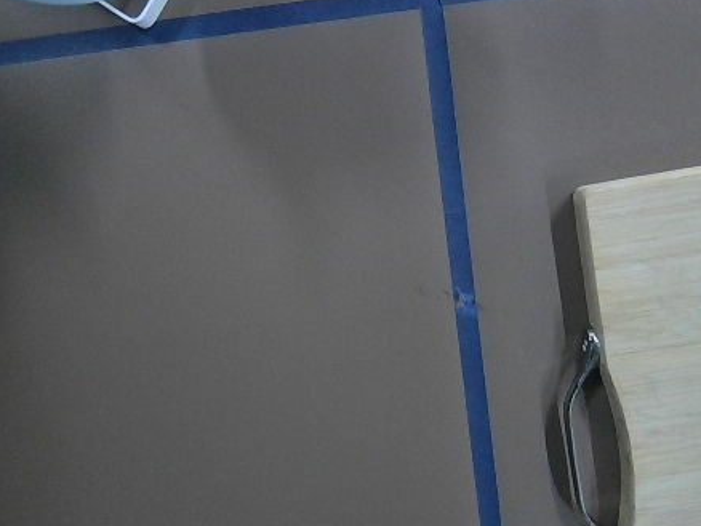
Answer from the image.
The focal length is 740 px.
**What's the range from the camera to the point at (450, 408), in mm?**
335 millimeters

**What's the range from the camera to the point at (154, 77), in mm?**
326 millimeters

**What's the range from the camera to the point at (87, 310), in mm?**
338 millimeters

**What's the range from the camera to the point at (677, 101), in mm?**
315 millimeters

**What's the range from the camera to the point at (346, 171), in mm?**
326 millimeters

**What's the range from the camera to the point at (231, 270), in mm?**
334 millimeters

